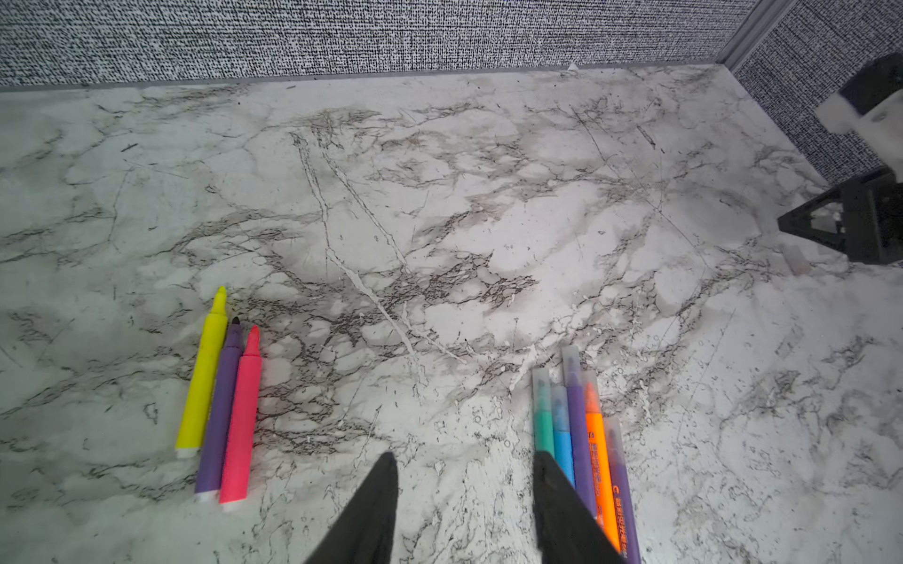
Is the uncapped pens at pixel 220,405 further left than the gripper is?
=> yes
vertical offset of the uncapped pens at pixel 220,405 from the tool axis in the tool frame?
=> down by 3.5 inches
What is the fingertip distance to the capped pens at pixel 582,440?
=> 8.3 inches
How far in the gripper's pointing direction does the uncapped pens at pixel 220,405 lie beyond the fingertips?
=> 4.2 inches
